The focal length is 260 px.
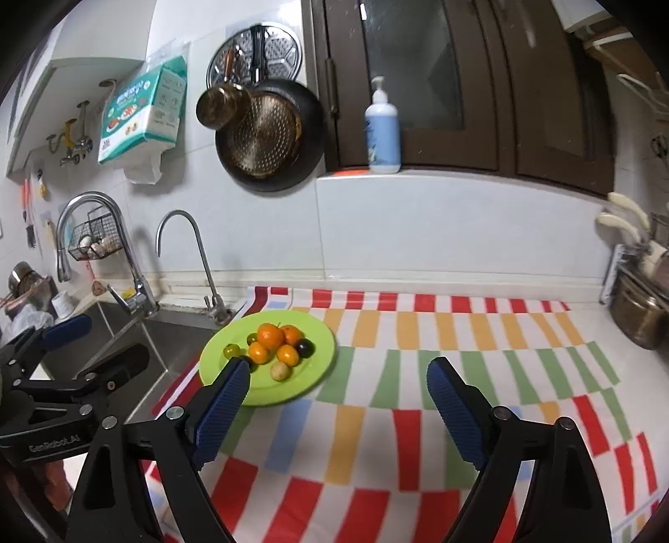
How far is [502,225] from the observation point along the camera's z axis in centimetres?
41.8

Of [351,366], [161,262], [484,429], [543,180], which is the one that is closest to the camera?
[484,429]

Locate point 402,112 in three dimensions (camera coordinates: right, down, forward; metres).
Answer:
(0.128, -0.354, 0.421)

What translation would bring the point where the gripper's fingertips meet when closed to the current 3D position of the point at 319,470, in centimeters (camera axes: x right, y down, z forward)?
(-2.2, 16.0, 9.7)

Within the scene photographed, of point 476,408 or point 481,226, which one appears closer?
point 476,408

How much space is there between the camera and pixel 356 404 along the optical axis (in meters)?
0.31

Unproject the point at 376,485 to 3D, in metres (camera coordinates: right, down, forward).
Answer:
(0.038, 0.203, 0.206)

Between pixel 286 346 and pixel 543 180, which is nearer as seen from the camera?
pixel 286 346

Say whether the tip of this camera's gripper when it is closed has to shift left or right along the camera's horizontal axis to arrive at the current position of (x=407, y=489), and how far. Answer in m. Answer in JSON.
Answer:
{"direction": "right", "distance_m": 0.068}

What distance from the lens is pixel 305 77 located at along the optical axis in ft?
1.16

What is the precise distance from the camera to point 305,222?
1.626ft

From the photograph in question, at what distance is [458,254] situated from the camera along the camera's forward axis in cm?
46.8

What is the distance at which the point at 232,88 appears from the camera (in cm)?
31.1

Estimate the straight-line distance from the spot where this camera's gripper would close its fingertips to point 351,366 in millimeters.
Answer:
255

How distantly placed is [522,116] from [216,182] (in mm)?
682

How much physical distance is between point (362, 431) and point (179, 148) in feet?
2.15

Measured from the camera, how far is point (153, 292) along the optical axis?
2.143ft

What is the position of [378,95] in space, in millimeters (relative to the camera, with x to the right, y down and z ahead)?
(71, -346, 365)

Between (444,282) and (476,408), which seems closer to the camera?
(476,408)

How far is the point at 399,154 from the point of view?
42.0 centimetres

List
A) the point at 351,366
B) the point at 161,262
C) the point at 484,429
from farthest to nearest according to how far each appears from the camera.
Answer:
the point at 161,262, the point at 351,366, the point at 484,429

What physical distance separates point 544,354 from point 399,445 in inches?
11.72

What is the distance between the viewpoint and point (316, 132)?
0.38 metres

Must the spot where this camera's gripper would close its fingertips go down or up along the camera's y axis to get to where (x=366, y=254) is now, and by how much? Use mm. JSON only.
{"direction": "up", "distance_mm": 102}

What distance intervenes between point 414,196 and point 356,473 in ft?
1.42

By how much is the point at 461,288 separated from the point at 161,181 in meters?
0.74

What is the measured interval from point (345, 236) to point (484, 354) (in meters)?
0.33
